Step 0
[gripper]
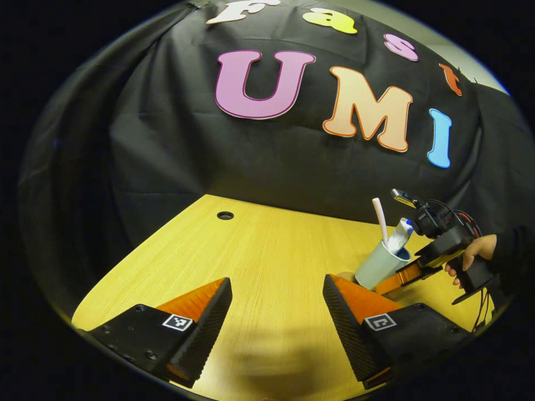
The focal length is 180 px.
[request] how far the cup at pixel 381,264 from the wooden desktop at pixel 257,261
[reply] Looks like 10.2 in.
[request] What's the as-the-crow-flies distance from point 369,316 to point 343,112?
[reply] I get 24.0 in.
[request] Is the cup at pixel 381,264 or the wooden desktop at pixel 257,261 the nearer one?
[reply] The cup, it seems.
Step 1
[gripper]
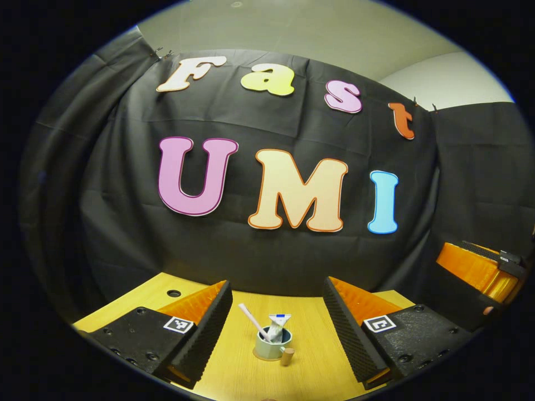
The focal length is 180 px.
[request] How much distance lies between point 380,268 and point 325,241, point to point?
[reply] About 15.2 in apart.
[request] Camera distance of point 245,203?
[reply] 24.8 in.
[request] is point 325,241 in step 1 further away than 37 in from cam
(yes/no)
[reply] No
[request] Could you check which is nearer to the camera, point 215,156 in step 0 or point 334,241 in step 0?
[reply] Should be point 334,241 in step 0.
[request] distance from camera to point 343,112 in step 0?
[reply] Point 343,112 in step 0 sits about 18.9 in away.
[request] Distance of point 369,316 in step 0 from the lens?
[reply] 2.8 in, roughly.
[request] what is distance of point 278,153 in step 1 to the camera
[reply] It's roughly 24.6 in from the lens.
